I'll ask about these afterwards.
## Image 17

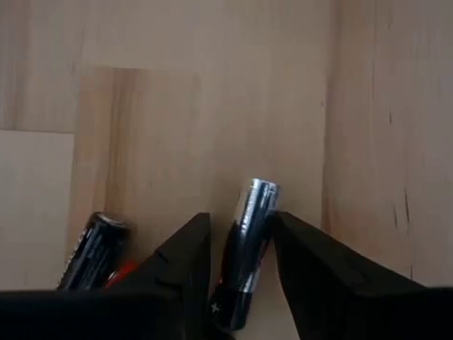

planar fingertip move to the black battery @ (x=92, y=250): 5.1 cm to the left, then 0.3 cm down
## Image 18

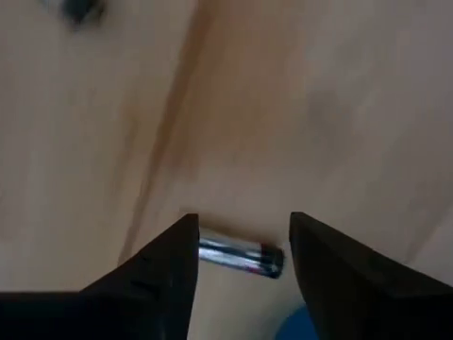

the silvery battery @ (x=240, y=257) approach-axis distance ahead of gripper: 2.1 cm
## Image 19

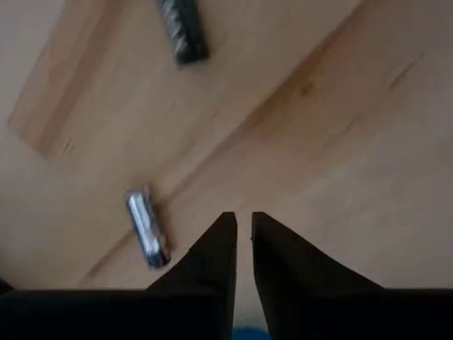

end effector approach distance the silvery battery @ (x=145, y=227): 5.4 cm
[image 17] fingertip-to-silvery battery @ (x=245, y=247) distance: 1.1 cm
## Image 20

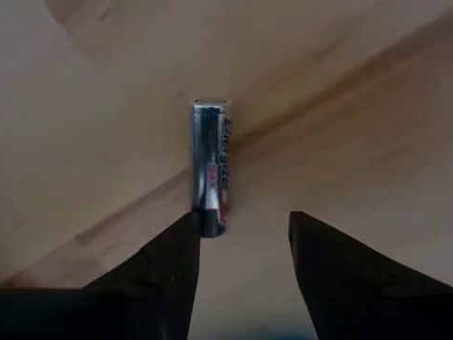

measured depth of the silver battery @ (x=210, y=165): 10.3 cm
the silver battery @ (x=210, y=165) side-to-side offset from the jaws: 1.2 cm to the left
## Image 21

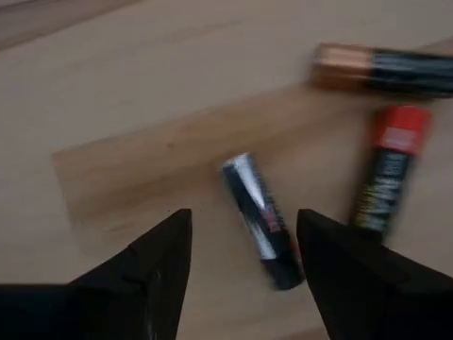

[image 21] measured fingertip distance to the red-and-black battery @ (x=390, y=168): 5.3 cm
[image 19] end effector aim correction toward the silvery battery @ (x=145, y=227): 5.0 cm to the left, then 3.2 cm down
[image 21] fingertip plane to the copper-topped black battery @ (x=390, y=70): 0.8 cm
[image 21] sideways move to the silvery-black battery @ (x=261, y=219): 0.6 cm to the right
